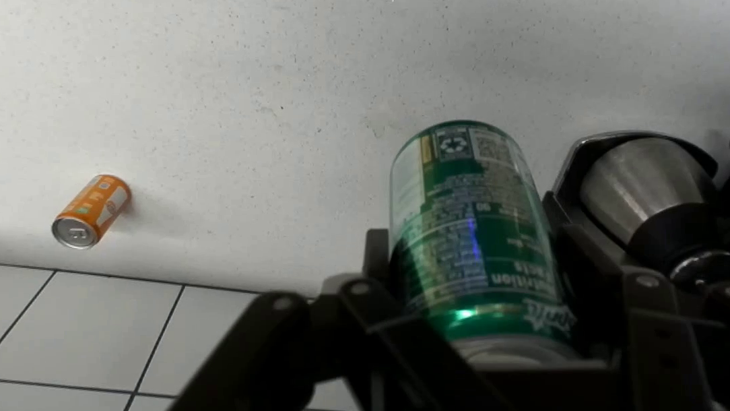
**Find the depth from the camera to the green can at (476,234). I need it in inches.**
roughly 5.3 inches

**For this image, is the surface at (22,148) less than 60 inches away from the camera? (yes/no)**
yes

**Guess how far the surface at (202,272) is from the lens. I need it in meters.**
roughly 0.803 meters

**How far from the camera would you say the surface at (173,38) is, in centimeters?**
roughly 58.8 centimeters

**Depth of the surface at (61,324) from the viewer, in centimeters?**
roughly 71.3 centimeters

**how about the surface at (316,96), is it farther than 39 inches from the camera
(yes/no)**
no

